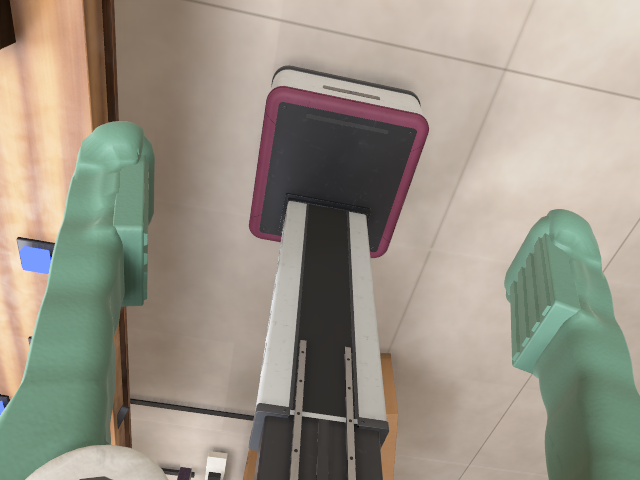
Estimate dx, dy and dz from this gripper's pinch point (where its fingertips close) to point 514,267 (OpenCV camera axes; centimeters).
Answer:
(4.8, 1.6, 0.1)

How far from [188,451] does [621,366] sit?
2.563 metres

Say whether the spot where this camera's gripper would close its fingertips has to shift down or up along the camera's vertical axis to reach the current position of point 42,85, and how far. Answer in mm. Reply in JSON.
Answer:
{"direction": "up", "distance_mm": 169}

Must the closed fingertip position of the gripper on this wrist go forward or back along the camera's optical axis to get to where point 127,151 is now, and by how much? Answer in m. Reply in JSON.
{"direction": "back", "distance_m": 0.024}

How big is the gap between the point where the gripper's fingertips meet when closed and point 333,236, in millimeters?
1001

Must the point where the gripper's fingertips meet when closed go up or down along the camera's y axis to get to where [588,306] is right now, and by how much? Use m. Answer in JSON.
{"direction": "down", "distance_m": 0.022}

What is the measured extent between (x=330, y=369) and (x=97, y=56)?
56.9cm

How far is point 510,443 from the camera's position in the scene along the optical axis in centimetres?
225.3

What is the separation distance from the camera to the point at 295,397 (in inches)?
29.81

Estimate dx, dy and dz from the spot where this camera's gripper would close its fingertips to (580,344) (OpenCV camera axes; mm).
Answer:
(45, 29, -38)

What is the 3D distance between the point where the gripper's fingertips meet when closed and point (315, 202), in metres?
1.107

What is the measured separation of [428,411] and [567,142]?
1.284 metres

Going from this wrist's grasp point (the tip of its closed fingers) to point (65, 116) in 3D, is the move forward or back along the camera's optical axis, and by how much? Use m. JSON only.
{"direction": "forward", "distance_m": 0.446}

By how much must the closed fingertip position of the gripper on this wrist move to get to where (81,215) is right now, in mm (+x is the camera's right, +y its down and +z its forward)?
(-54, 3, -39)

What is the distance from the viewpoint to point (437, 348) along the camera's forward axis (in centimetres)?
189.9

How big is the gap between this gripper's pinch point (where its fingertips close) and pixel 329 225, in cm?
103.5

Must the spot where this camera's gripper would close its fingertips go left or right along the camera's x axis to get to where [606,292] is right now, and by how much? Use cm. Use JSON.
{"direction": "right", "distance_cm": 6.0}

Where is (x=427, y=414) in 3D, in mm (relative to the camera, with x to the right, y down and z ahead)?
(472, 766, 2141)

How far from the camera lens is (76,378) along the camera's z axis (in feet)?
0.219

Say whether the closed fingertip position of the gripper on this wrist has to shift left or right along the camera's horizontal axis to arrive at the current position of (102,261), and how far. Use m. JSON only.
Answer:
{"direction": "left", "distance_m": 0.045}
